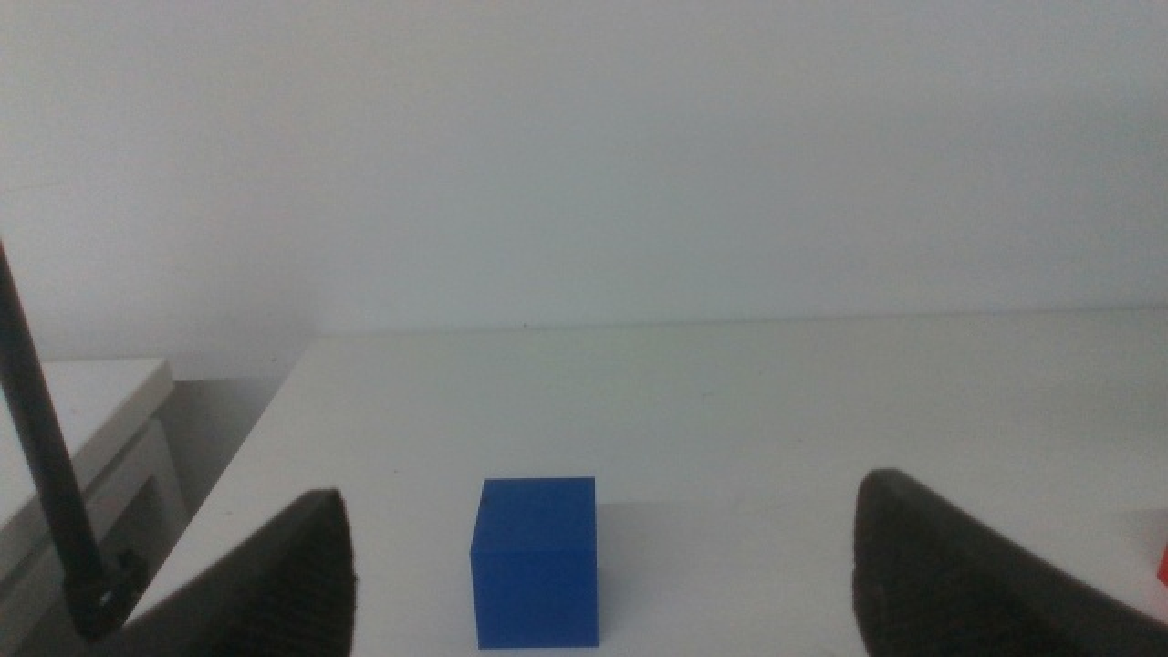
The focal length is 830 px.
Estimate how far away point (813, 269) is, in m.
0.64
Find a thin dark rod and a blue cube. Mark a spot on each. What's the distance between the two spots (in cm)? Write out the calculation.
Thin dark rod: at (44, 455), depth ≈ 40.7 cm
Blue cube: at (539, 561), depth ≈ 32.0 cm
Difference across the image ≈ 24.9 cm
Depth difference = 40.7 - 32.0 = 8.7 cm
Distance = √(difference across the image² + depth difference²) = √(24.9² + 8.7²) = 26.4 cm
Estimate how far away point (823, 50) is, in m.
0.57
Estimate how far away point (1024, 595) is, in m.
0.08
